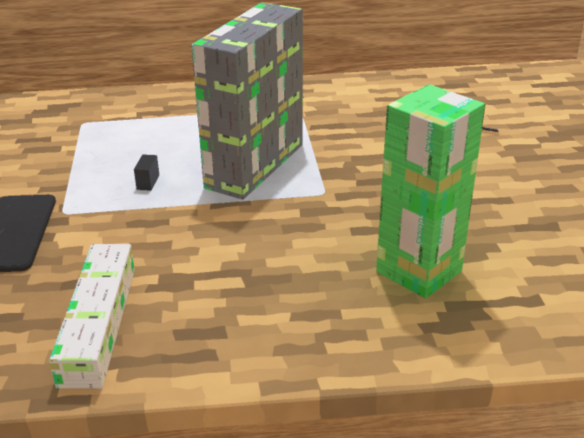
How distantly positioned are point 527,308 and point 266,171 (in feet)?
1.250

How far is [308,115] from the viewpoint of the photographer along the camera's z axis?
1.192 metres

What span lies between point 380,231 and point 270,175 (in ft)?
0.817

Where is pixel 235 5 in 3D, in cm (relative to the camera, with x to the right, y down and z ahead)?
(-10.7, -40.0, 146.5)

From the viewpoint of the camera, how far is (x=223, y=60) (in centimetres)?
89.7

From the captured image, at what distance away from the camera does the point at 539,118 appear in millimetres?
1172

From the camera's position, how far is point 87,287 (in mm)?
792

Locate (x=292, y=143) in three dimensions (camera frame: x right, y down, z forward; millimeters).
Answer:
(1, -103, 1080)

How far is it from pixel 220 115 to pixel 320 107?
1.002ft

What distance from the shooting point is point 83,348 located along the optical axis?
0.717 metres

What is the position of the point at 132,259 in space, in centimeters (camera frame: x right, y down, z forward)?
(-17.7, 4.5, 86.3)

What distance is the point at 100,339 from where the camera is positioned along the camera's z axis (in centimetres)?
72.7

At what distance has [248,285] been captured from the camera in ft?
2.796

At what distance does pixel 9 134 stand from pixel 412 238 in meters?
0.660

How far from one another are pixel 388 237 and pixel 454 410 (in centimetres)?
93.8

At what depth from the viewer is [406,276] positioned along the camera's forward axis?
838mm

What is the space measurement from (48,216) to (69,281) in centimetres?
13.1

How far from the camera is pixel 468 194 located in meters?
0.807
